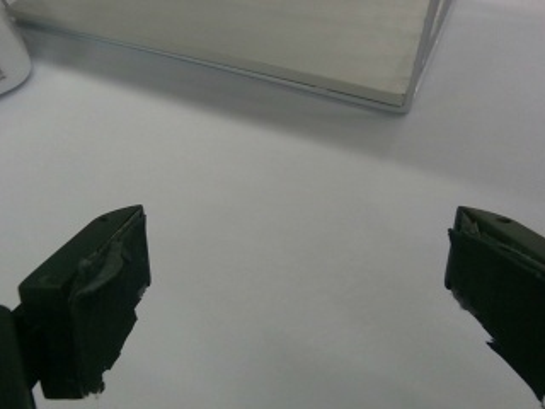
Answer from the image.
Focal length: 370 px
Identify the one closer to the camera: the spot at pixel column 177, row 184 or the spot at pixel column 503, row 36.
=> the spot at pixel column 177, row 184
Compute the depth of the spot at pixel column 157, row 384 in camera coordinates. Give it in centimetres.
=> 16.7 centimetres
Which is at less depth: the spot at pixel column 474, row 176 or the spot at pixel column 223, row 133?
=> the spot at pixel column 474, row 176
